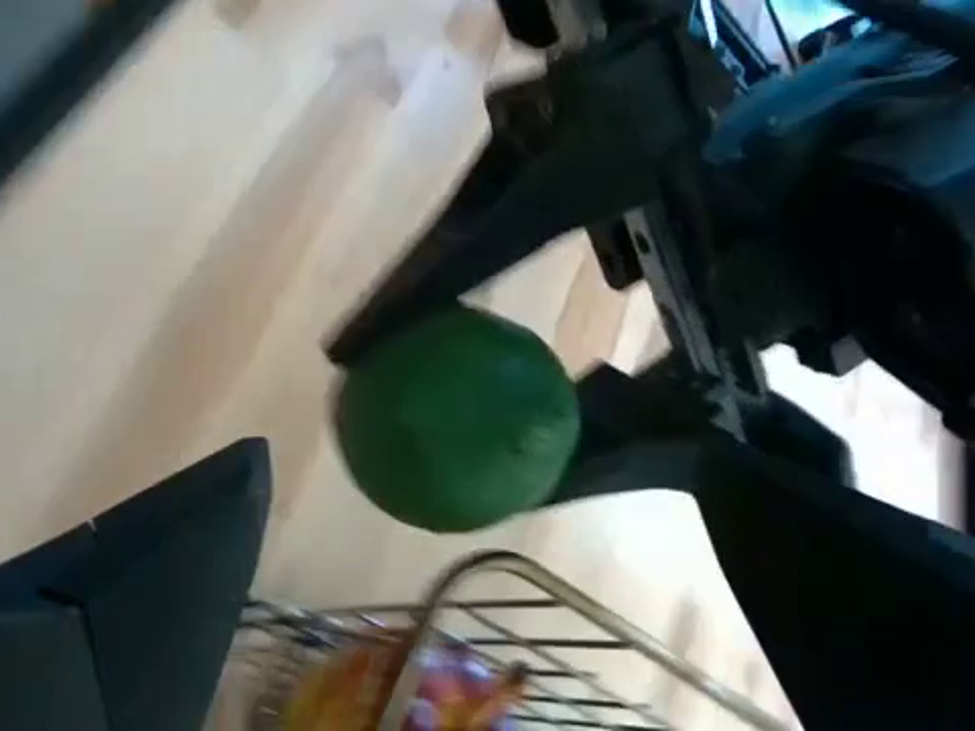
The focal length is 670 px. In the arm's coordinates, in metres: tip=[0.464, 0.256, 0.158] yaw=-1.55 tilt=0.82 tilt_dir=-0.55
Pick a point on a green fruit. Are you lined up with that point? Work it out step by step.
Green fruit: pixel (458, 415)
Going straight down, the gripper lands at: (432, 486)
Offset right in the image ≈ 0.002 m
Offset up in the image ≈ 0.013 m
Image right, in the arm's axes = (cos(yaw), sin(yaw)) = (cos(-1.55), sin(-1.55)) = (0.021, -1.000)
Image up, in the arm's axes = (-sin(yaw), cos(yaw)) = (1.000, 0.021)
Move = offset right * image right + offset up * image up = 0.002 * (0.021, -1.000) + 0.013 * (1.000, 0.021) = (0.013, -0.002) m
Goal = tip + move = (0.464, 0.256) + (0.013, -0.002) = (0.477, 0.254) m
Distance to move = sqrt(0.013^2 + (-0.002)^2) = 0.013 m
Lined up (within 0.02 m)? 0.013 < 0.02, so yes
